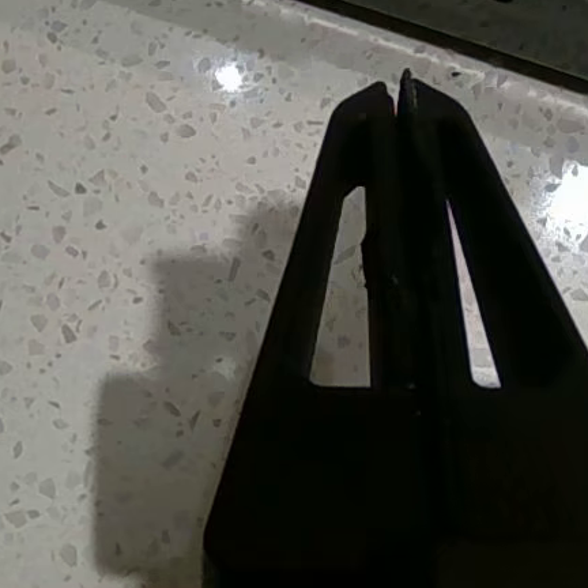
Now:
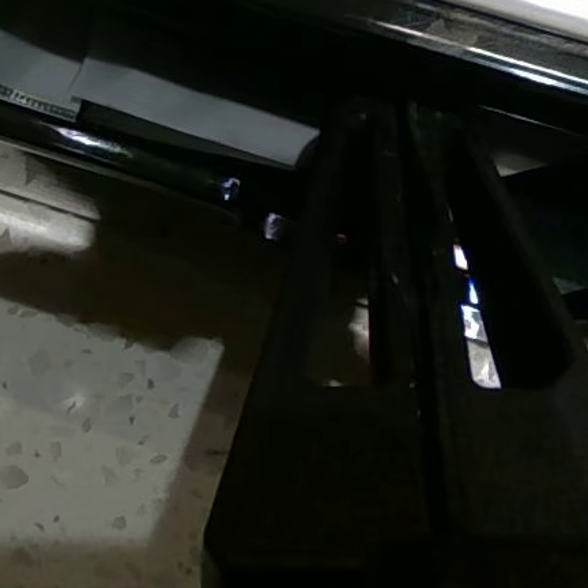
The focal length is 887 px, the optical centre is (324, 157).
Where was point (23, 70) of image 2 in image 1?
out of view
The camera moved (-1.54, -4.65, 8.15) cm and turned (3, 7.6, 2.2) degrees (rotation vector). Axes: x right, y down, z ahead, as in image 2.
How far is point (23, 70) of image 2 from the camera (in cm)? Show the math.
Same point in image 1: out of view, so can't triangulate
Estimated depth ≈ 14.3 cm
